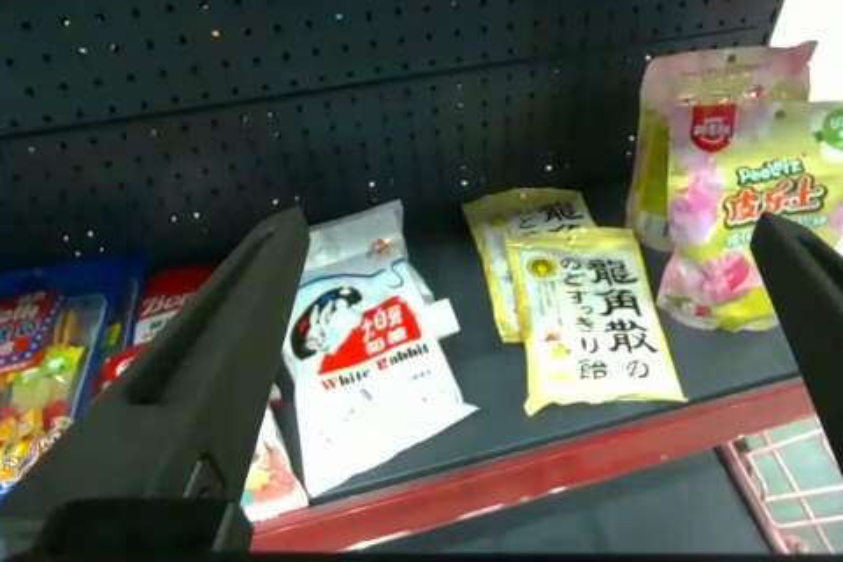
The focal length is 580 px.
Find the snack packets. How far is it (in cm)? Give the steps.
Location: (583, 295)
Edges: (523, 325), (655, 310)
Size in the image = sqrt((655 - 523)**2 + (325 - 310)**2) = 133 px
Real size ~ 12.2 cm
Distance from the camera = focal length * real size / size in the image = 580 * 12.2 / 133 = 53.2 cm
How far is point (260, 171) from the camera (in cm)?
54.4
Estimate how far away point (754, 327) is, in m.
0.527
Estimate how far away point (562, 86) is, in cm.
57.6
